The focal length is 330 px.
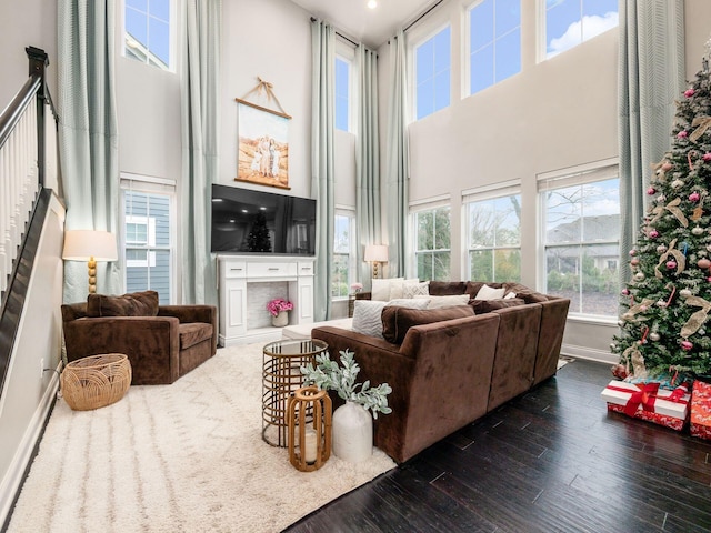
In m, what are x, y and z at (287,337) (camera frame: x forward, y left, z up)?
(3.48, 0.73, -0.75)

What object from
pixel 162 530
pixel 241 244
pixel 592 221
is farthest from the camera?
pixel 241 244

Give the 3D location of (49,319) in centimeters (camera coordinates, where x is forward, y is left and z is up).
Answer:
(270, 252, -43)

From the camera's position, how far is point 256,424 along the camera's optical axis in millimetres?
2201

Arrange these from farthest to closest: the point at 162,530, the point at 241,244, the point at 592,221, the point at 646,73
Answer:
the point at 241,244
the point at 592,221
the point at 646,73
the point at 162,530

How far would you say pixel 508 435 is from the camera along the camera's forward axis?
2092 millimetres

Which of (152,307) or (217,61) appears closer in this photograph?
(152,307)

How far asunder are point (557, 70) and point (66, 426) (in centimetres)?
596

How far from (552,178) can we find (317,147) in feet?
11.6

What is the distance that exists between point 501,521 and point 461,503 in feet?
0.56

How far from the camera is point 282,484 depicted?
1.59 metres

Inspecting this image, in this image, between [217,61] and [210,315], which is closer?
[210,315]

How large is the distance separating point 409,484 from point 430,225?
464cm

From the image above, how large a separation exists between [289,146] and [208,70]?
1.47 m

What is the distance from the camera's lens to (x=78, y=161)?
3582 mm

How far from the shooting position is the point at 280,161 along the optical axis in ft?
17.2

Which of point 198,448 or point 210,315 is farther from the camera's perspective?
point 210,315

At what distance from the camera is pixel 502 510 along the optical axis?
57.4 inches

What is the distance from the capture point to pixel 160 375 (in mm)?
2877

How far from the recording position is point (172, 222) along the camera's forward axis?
436 centimetres

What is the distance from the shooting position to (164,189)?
4.27 meters

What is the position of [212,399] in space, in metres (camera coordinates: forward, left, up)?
(2.62, 1.14, -1.06)

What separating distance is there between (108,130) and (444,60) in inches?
199
